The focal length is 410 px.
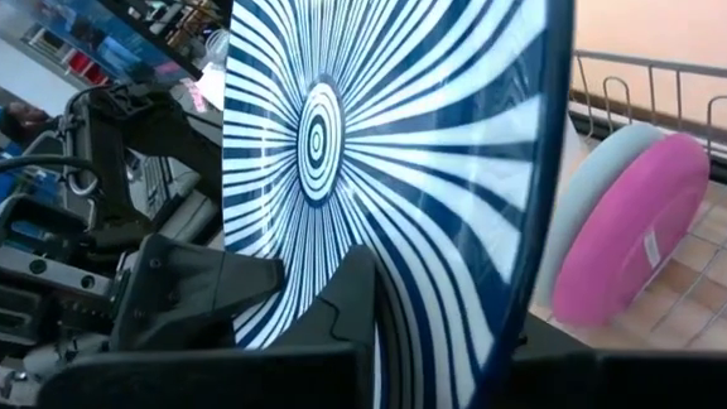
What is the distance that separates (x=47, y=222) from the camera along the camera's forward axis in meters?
0.188

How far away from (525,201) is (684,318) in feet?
1.471

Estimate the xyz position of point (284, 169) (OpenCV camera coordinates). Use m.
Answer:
(-0.034, -0.015, 0.178)

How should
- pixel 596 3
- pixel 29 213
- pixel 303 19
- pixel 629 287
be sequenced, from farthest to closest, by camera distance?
pixel 596 3, pixel 629 287, pixel 29 213, pixel 303 19

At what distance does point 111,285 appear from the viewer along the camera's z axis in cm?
19.2

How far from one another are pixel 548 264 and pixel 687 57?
422mm

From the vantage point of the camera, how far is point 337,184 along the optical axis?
13.2cm

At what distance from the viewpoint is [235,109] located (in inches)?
8.39

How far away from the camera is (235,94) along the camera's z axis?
0.212 meters

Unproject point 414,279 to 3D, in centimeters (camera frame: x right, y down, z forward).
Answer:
(1.0, 1.5, 8.3)

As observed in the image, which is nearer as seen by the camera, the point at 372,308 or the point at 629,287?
the point at 372,308

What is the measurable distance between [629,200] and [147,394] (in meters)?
0.336

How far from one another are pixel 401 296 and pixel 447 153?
32 mm

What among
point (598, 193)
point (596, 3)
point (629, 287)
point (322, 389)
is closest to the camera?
point (322, 389)

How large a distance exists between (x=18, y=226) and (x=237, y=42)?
129 mm

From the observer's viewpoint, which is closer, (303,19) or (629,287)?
(303,19)

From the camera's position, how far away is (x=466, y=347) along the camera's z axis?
0.220ft

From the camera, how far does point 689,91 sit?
49.5cm

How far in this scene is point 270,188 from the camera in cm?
18.8

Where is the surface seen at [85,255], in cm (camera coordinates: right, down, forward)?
(-13.2, 2.4, 19.6)

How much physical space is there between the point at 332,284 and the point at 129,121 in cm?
43.2

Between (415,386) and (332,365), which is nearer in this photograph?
(332,365)

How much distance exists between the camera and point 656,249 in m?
0.330
